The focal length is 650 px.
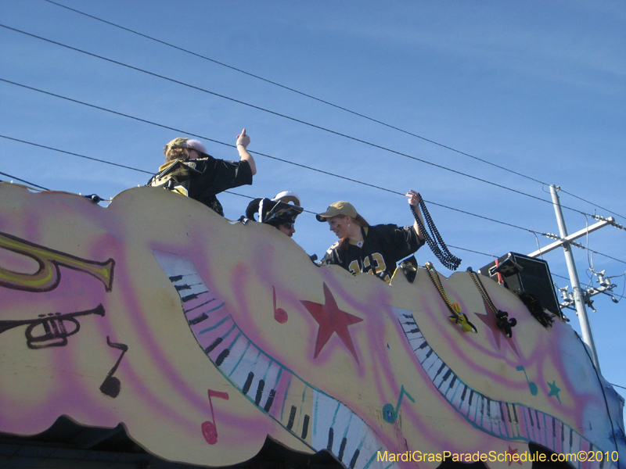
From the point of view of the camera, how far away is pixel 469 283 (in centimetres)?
605

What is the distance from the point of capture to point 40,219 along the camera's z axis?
3480 mm

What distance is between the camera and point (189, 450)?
3.48m

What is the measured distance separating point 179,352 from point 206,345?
19 cm

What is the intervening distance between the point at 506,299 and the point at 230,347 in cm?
339

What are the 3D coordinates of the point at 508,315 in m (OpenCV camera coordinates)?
(1.85, 0.77, 6.15)

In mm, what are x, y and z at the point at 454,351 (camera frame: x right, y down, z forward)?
(1167, 967, 5371)

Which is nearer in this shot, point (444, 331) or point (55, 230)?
point (55, 230)

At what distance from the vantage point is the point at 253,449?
3736mm

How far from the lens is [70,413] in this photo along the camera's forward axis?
314 centimetres

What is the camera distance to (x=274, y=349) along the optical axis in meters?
4.14

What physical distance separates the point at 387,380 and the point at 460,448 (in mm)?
839

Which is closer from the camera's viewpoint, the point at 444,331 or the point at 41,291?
the point at 41,291

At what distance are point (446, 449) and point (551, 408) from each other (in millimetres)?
1505

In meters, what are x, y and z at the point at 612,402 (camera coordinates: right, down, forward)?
(2.98, 1.67, 6.46)

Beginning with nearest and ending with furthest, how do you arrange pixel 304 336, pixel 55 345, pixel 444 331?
1. pixel 55 345
2. pixel 304 336
3. pixel 444 331

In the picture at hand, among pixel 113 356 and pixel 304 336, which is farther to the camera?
pixel 304 336

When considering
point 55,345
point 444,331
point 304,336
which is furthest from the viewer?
point 444,331

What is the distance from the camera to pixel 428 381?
500 centimetres

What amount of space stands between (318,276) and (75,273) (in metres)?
1.84

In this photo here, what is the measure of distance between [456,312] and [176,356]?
2.77 m

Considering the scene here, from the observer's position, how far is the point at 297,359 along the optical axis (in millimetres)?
4242

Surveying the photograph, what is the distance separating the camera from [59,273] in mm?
3400
